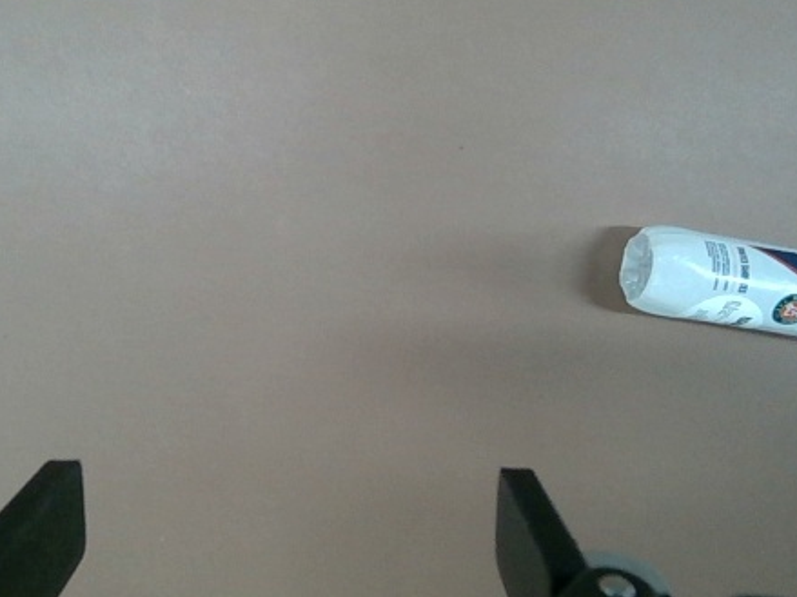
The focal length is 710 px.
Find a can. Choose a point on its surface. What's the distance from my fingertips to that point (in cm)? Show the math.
Where the fingertips would meet: at (291, 507), depth ~ 16.4 cm
Can: at (679, 271), depth ~ 56.3 cm
Ahead = object depth - fingertip depth = 56.3 - 16.4 = 39.9 cm
Right of the fingertips ~ 28.6 cm
Down from the fingertips ~ -3.9 cm
Straight-line distance = sqrt(ahead**2 + right**2 + down**2) = sqrt(39.9**2 + 28.6**2 + (-3.9)**2) = 49.2 cm
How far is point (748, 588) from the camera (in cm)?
66.5
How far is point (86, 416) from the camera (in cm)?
63.5
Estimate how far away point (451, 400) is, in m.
0.641
